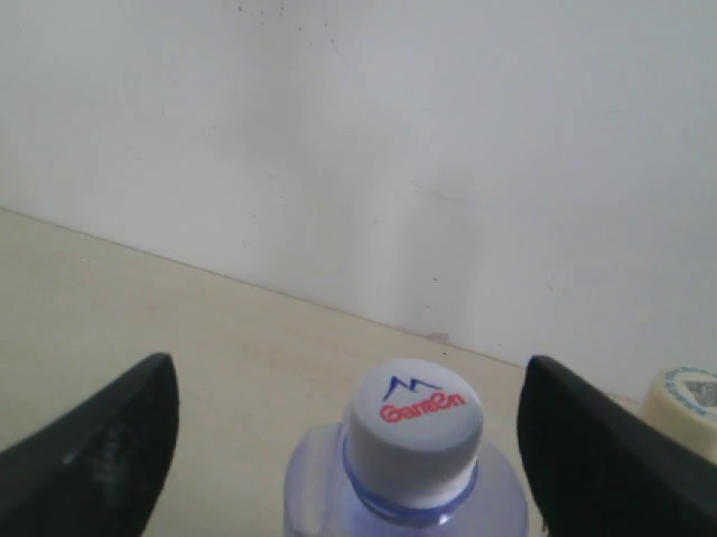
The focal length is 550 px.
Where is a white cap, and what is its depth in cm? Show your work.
Location: (415, 413)
Opposite edges: (398, 504), (427, 361)
Size in pixels = √((427 − 398)² + (504 − 361)²) = 146 px
Real size ≈ 3.6 cm
Depth = focal length × real size ÷ size in pixels = 550 × 3.6 ÷ 146 = 13.6 cm
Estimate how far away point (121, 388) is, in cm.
9.8
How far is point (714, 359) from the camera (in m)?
0.440
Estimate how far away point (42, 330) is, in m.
0.507
